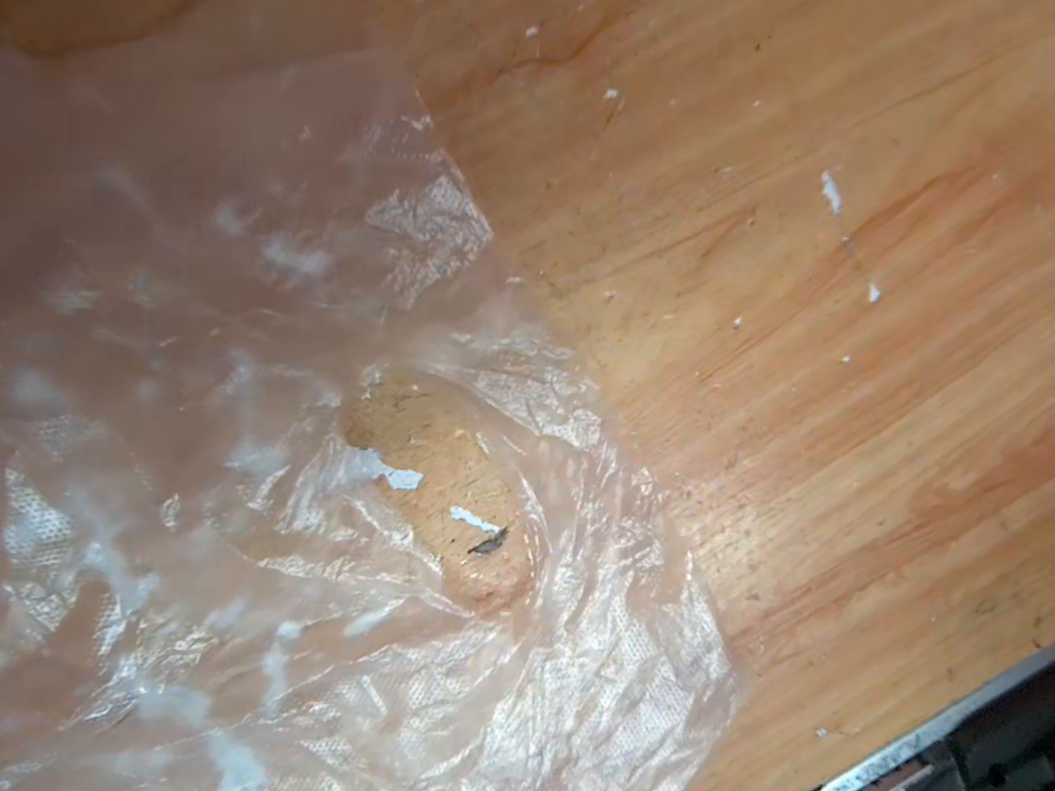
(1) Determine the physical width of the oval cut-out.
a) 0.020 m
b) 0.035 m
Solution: b
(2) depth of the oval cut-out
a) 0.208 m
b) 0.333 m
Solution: a
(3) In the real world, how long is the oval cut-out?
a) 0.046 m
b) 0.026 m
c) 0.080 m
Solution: c
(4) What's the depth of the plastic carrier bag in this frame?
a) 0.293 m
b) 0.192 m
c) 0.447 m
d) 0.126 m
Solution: b
